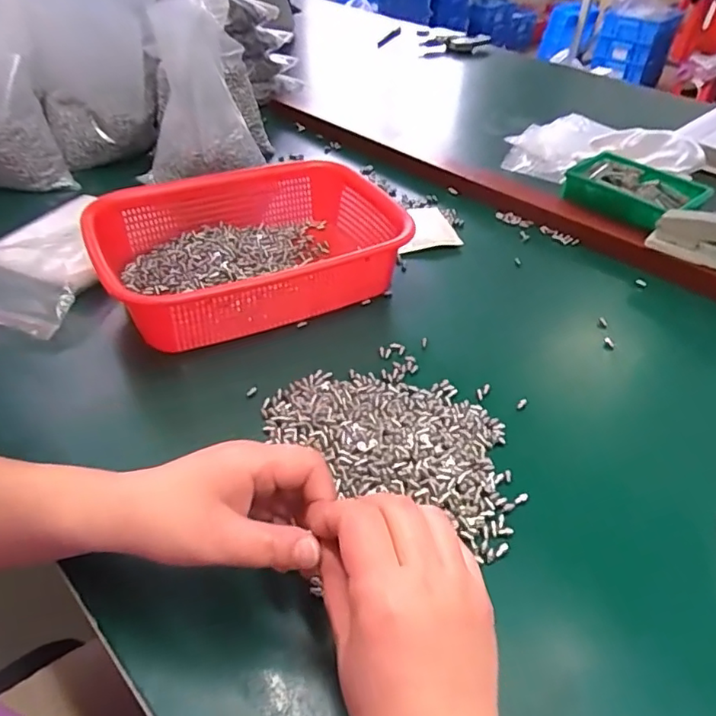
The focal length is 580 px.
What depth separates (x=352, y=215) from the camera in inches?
26.79

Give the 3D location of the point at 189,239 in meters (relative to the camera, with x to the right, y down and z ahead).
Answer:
(-0.185, -0.130, 0.631)

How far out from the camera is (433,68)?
4.354 feet

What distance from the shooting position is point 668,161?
2.571 ft

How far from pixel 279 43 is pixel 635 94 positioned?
2.658 feet

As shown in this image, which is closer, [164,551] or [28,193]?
[164,551]

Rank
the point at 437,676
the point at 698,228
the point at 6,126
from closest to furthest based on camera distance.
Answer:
the point at 437,676 → the point at 698,228 → the point at 6,126

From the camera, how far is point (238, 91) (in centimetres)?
82.5

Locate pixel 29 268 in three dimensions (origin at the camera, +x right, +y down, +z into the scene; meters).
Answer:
(-0.342, -0.093, 0.600)

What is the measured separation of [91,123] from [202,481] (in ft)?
2.301

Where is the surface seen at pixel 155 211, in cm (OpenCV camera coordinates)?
(-22.0, -16.0, 62.8)

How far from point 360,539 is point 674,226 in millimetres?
530

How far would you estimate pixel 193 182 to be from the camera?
2.054 feet

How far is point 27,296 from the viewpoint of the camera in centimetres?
55.9

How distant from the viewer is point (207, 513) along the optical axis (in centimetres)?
28.9

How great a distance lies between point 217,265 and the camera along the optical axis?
1.955 ft

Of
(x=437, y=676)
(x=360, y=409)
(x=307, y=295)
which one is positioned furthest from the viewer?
(x=307, y=295)

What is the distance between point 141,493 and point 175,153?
0.546 meters

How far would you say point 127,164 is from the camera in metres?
0.814

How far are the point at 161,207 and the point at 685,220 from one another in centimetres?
55.4

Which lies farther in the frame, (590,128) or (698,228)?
(590,128)

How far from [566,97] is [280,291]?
1.157 metres
